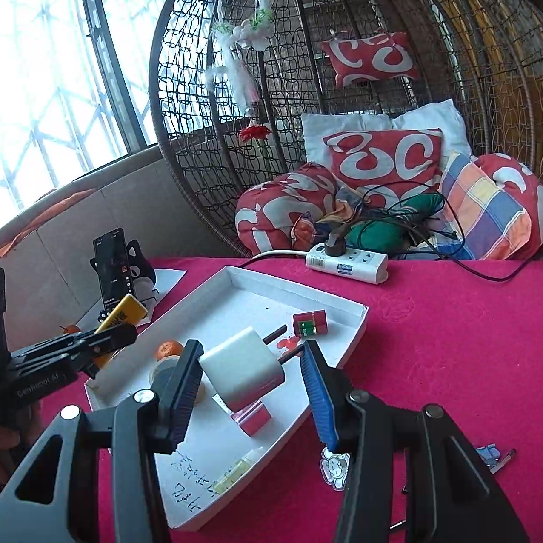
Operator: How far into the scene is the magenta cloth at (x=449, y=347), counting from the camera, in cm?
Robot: 23.0cm, roughly.
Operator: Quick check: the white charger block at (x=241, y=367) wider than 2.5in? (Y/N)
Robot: N
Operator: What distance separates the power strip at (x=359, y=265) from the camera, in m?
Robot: The power strip at (x=359, y=265) sits about 0.361m away.
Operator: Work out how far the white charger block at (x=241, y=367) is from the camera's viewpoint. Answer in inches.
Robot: The depth is 4.1in.
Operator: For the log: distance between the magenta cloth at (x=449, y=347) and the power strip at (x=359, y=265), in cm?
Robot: I'd say 17.8cm.
